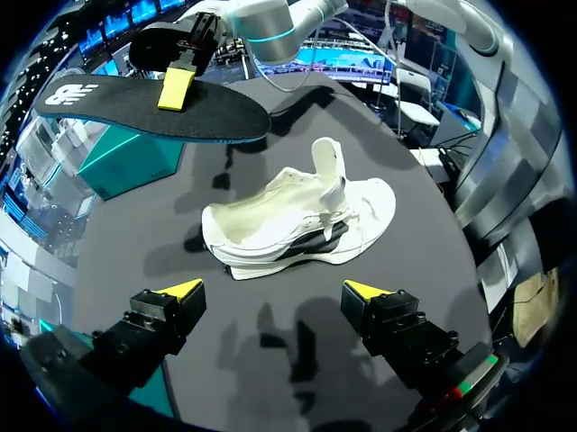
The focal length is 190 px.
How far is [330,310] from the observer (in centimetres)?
24.0

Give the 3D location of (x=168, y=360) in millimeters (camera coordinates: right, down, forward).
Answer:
(-184, 233, 197)

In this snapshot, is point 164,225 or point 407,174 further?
point 407,174

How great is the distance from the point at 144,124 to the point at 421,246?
0.410 m

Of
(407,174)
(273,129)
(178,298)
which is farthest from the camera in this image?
(273,129)

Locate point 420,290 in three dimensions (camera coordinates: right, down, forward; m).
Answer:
(0.225, 0.122, 0.234)

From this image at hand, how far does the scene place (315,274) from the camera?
0.270m

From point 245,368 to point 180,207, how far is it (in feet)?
1.051

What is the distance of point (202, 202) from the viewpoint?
35.7 centimetres

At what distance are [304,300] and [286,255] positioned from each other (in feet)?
0.262

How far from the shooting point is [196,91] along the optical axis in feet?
0.450

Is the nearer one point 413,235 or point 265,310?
point 265,310

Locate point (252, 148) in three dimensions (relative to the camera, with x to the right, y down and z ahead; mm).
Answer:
(-71, -159, 431)

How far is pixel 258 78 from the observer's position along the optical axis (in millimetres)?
746

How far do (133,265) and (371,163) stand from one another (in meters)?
0.553

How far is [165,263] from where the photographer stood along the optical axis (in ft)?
0.954

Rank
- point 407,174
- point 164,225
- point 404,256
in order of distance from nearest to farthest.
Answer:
point 404,256, point 164,225, point 407,174

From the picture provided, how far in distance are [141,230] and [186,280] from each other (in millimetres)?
175

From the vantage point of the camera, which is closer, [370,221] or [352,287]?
[352,287]

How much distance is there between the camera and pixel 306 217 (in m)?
0.195

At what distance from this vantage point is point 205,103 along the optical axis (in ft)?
0.452

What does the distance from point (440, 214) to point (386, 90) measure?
9.531 ft

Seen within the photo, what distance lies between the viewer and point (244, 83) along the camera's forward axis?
726 millimetres
